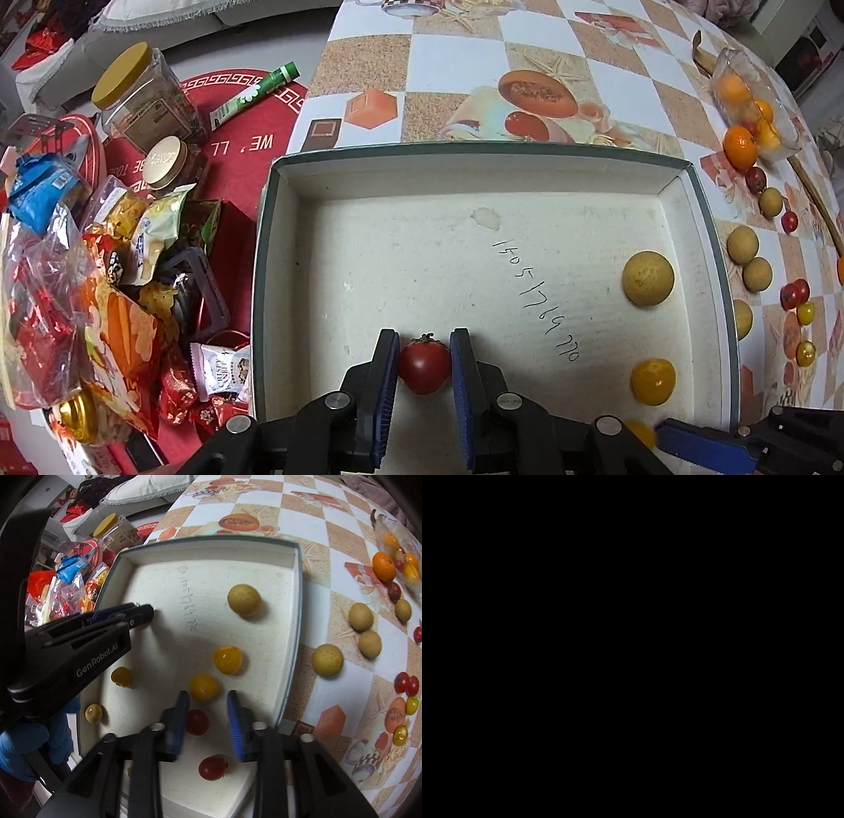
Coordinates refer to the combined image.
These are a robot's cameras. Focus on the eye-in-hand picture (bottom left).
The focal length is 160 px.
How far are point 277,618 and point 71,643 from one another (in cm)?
14.6

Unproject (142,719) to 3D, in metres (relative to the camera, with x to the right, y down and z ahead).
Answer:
(-0.066, 0.066, 0.150)

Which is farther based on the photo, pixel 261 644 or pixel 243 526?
pixel 243 526

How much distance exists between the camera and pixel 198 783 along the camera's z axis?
0.12 metres

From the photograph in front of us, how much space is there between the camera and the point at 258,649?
126 millimetres

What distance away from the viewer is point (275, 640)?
0.12m

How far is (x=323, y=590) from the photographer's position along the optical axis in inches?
4.53

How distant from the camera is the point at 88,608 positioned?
12.64 inches

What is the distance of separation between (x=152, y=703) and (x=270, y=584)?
0.16 metres

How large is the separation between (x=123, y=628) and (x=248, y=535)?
0.404 ft

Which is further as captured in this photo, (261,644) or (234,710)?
(261,644)

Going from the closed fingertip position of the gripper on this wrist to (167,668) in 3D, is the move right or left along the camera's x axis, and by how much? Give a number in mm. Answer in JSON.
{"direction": "left", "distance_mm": 38}

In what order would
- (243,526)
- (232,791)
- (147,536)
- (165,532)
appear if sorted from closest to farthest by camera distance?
(232,791) → (243,526) → (165,532) → (147,536)

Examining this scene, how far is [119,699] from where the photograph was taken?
0.16 meters

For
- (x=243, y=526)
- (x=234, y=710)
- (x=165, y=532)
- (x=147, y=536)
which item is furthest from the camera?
(x=147, y=536)

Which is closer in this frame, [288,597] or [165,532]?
[288,597]

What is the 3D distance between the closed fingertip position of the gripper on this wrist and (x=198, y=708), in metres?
0.01

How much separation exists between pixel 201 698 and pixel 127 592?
0.538 feet

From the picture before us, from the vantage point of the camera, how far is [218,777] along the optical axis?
10.6 cm

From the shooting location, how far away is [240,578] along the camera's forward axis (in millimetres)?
138

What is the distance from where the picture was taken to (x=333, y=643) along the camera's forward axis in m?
0.11

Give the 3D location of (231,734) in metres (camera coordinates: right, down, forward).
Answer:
(0.020, 0.067, 0.123)

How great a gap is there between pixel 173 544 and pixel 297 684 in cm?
17.7

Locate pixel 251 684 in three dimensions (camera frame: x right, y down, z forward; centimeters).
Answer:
(3.5, 2.3, 12.5)

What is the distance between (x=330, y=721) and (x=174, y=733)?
0.13 metres

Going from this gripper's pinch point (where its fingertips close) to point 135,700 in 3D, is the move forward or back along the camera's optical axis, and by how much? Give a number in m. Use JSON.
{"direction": "forward", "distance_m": 0.026}

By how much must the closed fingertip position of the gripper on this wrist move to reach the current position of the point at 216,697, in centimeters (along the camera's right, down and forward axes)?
(0.7, -0.1, 0.2)
